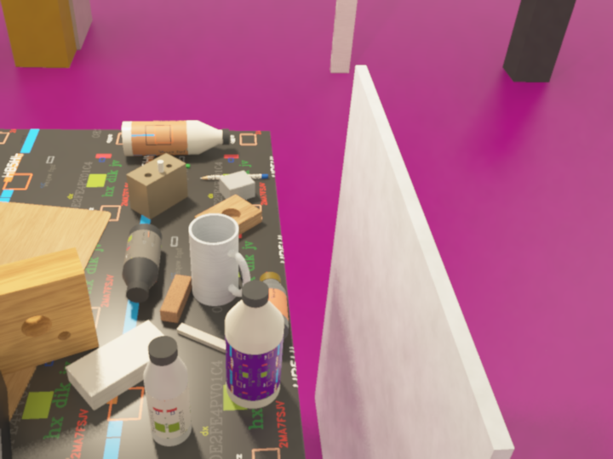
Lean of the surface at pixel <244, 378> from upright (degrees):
0
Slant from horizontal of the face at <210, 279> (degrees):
90
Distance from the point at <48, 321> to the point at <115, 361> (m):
0.095
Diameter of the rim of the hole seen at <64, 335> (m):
0.015
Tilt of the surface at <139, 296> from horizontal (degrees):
90
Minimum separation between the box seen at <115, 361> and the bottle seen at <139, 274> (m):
0.049
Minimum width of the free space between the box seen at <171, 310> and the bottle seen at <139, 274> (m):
0.022
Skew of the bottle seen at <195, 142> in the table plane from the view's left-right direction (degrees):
9
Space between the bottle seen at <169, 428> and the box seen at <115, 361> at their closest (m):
0.057
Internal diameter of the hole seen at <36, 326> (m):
0.034
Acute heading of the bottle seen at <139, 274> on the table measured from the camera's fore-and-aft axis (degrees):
9
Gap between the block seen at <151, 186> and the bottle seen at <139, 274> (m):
0.072
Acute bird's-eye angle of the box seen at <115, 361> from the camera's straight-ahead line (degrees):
42
